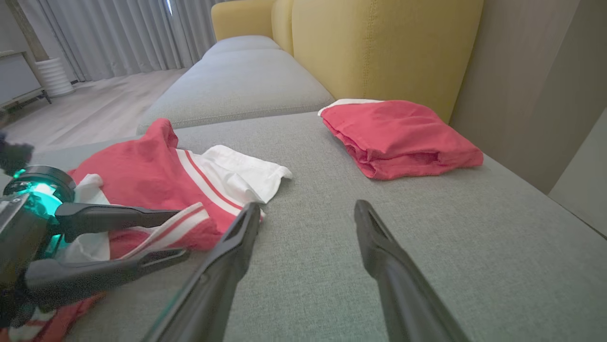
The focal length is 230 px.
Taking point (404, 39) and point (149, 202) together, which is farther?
point (404, 39)

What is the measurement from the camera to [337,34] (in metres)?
0.636

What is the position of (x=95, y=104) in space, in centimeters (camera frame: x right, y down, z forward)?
(-185.6, -75.4, 200.3)

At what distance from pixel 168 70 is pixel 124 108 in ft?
5.420

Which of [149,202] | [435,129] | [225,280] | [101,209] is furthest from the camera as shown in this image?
[435,129]

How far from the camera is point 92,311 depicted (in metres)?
0.160

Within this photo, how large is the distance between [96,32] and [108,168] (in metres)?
3.970

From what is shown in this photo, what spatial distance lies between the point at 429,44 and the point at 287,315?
24.84 inches

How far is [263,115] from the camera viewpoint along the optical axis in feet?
1.962

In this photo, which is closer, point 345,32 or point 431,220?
point 431,220

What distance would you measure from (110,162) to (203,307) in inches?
9.47

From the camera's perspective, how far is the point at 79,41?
274.5 centimetres

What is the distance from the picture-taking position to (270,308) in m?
0.160

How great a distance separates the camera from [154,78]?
8.804 ft

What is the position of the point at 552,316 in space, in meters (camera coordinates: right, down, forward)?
(0.170, 0.087, 0.149)

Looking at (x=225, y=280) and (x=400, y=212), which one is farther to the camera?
(x=400, y=212)

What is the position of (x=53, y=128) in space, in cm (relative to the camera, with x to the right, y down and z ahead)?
(-182.1, -44.8, 160.8)

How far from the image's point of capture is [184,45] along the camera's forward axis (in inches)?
118.66

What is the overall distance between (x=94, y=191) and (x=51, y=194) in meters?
0.037

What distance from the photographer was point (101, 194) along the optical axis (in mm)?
199

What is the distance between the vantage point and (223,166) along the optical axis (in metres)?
0.281

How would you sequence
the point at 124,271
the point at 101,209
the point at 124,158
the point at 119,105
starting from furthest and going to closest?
the point at 119,105
the point at 124,158
the point at 101,209
the point at 124,271

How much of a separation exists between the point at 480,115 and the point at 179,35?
3.602 metres
